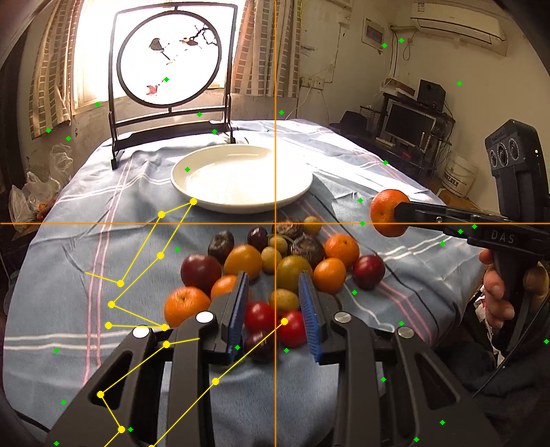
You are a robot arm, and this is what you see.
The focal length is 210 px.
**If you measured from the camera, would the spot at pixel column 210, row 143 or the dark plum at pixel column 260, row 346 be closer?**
dark plum at pixel column 260, row 346

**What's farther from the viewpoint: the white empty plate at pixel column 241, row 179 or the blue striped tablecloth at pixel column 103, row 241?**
white empty plate

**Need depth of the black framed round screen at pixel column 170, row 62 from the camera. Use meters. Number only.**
0.390

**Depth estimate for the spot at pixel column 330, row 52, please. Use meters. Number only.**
1.125

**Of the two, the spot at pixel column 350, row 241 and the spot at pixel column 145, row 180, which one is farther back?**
spot at pixel column 145, row 180

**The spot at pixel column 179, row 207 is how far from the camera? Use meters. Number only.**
0.313

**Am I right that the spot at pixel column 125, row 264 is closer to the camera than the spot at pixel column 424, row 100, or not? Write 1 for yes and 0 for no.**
1

